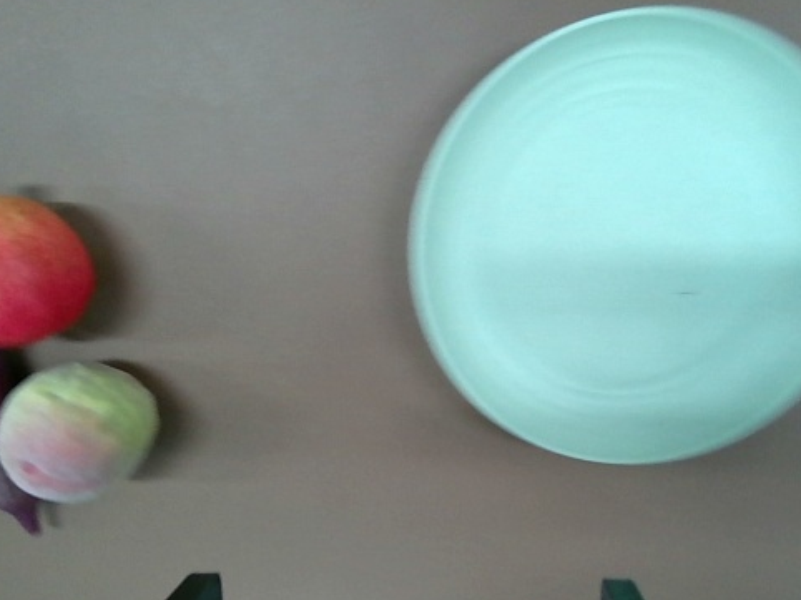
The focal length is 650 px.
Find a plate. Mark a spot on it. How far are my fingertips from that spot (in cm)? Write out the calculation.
Where the fingertips would meet: pixel (417, 590), depth ~ 16.4 cm
Plate: pixel (645, 231), depth ~ 33.7 cm
Forward = object depth - fingertip depth = 33.7 - 16.4 = 17.3 cm
Right of the fingertips ~ 10.8 cm
Down from the fingertips ~ -12.5 cm
Distance = sqrt(forward**2 + right**2 + down**2) = sqrt(17.3**2 + 10.8**2 + (-12.5)**2) = 23.9 cm
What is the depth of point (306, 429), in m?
0.386
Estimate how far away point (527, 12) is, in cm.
31.6
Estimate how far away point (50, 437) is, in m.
0.326
